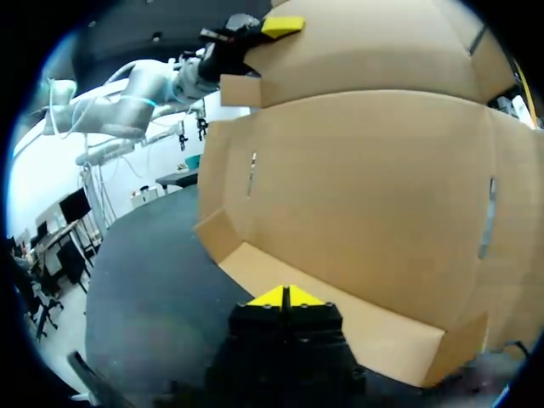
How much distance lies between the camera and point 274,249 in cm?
15.9

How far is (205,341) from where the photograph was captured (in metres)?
0.087

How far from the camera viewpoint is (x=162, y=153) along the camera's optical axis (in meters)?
2.221

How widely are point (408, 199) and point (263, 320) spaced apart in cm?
9.3

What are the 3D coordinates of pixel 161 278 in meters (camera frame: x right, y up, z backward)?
(-0.127, -0.062, -0.145)

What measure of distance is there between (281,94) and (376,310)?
0.192 meters

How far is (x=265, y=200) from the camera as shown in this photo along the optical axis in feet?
0.521

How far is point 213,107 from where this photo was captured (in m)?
2.720

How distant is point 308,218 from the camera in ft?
0.421

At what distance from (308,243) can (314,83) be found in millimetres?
129

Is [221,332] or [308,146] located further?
[308,146]

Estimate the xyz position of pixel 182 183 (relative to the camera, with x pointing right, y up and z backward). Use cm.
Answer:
(-70.5, 24.3, -106.8)

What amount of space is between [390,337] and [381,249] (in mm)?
55

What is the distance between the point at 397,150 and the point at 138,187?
9.980 ft

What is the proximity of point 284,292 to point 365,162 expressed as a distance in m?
0.091

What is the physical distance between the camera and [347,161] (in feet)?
0.334

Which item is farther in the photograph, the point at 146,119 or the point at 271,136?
the point at 146,119

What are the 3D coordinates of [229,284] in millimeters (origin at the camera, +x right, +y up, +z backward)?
(-47, -56, -139)

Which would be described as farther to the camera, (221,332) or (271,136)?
(271,136)

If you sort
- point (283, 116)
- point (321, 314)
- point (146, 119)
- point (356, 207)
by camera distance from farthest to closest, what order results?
point (146, 119) → point (283, 116) → point (356, 207) → point (321, 314)

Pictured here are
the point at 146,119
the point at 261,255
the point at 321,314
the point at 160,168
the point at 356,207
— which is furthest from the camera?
the point at 160,168

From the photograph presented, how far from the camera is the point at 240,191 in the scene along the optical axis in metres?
0.180

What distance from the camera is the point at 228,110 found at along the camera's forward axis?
2.944 metres
